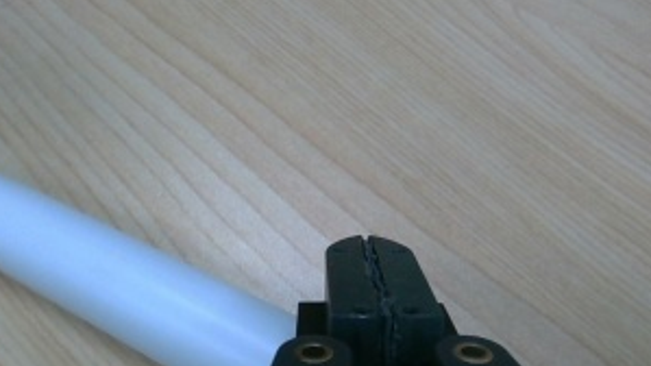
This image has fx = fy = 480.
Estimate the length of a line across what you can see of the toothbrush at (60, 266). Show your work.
Physical size ≈ 2.5 cm
Opposite edges: (44, 295), (89, 216)
Size in pixels = √((89 − 44)² + (295 − 216)²) = 91 px
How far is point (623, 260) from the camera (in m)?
0.133
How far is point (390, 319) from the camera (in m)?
0.078
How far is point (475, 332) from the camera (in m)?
0.126
